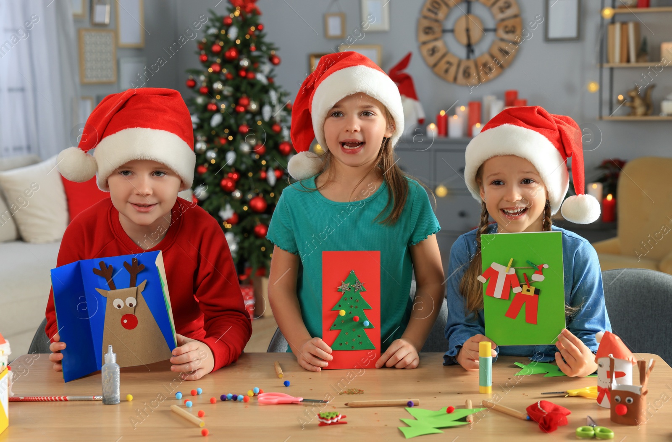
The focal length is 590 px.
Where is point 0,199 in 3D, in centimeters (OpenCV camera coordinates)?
(-207, -13, 366)

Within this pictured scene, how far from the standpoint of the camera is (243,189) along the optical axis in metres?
4.01

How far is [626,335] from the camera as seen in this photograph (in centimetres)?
154

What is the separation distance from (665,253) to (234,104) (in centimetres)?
285

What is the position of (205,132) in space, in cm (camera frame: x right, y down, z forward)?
(-87, -59, 395)

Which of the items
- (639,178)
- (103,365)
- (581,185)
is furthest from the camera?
(639,178)

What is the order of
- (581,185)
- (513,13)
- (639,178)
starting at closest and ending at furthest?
1. (581,185)
2. (639,178)
3. (513,13)

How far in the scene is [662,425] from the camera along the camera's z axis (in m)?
0.95

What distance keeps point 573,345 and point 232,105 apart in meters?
3.23

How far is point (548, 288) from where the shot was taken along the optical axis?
1104 millimetres

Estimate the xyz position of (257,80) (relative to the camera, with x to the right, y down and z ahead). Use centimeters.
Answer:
(-52, -93, 395)

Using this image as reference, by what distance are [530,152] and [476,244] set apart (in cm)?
24

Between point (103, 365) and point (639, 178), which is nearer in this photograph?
point (103, 365)

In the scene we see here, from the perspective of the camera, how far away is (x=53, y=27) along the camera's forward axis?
4.41m

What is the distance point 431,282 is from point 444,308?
0.15 m

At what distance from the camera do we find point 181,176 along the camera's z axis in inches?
55.9

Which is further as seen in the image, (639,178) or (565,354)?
(639,178)

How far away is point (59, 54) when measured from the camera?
4.49m

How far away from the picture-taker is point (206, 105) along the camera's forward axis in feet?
13.1

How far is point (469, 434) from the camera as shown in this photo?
0.94 metres

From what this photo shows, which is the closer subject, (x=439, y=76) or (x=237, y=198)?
(x=237, y=198)

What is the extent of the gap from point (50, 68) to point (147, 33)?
1079mm

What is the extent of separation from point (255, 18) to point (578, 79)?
257cm
